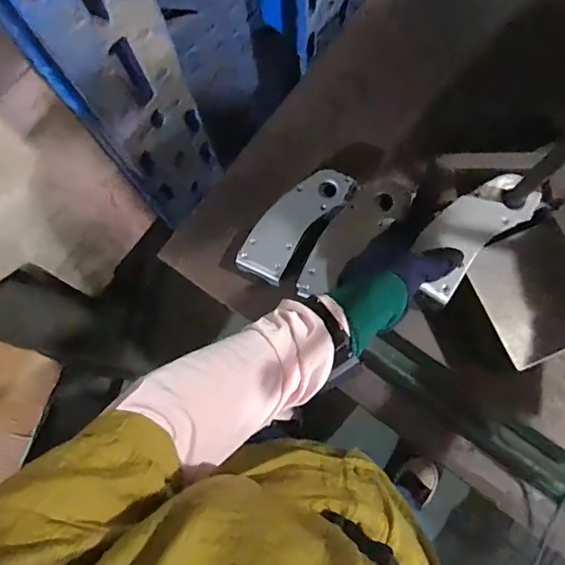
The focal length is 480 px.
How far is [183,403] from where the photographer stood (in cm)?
35.4

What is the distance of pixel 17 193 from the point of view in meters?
0.848

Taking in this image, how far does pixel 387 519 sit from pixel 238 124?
3.258 ft

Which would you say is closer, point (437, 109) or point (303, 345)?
point (303, 345)

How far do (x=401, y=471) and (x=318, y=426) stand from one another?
242mm

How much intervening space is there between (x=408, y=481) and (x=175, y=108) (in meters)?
1.044

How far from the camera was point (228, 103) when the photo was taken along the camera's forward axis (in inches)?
44.75

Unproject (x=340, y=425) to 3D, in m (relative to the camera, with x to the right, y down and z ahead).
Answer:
(0.164, 0.391, 1.331)

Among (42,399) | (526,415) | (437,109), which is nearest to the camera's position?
(526,415)

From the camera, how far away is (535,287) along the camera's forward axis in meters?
0.490

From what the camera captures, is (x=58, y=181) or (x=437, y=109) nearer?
(x=437, y=109)

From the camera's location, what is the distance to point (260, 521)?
25.5 centimetres

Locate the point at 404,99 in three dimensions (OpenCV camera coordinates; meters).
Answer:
(0.180, -0.268, 0.688)

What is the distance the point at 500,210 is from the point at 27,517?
1.582ft

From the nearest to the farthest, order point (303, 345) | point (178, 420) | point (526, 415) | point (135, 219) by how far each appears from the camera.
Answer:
point (178, 420), point (303, 345), point (526, 415), point (135, 219)

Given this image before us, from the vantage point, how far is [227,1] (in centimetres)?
88.3

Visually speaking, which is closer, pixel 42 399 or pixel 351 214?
pixel 351 214

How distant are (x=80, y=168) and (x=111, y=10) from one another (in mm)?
520

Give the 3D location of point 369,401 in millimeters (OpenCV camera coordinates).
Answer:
(116, 154, 631)

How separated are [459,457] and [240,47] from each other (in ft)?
2.971

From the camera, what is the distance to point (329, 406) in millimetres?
1334

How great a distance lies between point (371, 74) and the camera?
0.674m

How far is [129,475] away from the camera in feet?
0.971
